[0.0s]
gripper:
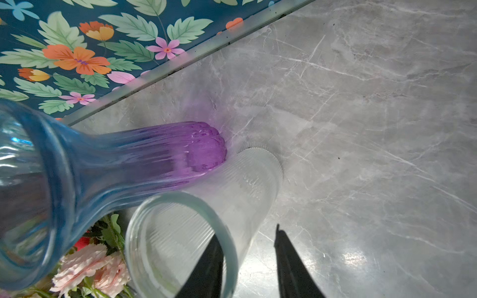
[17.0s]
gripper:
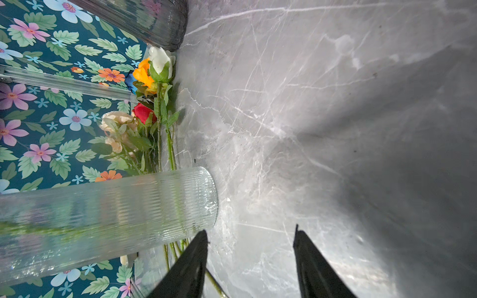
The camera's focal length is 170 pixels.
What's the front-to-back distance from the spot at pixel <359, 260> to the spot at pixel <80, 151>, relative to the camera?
559 mm
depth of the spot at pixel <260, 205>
163 mm
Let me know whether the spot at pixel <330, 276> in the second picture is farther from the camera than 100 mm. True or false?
false
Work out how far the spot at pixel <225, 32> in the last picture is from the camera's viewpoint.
213 mm
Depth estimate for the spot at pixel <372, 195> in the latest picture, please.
98 mm
